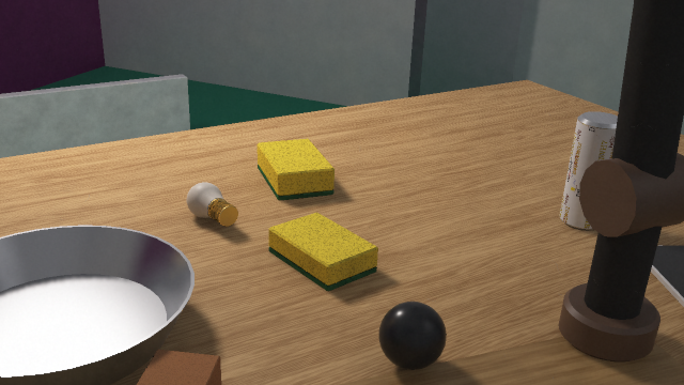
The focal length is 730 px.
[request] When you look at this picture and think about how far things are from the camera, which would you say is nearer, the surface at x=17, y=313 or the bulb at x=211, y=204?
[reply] The surface at x=17, y=313
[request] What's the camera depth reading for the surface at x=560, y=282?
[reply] 0.751 m
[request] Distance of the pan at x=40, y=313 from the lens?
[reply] 0.661 m
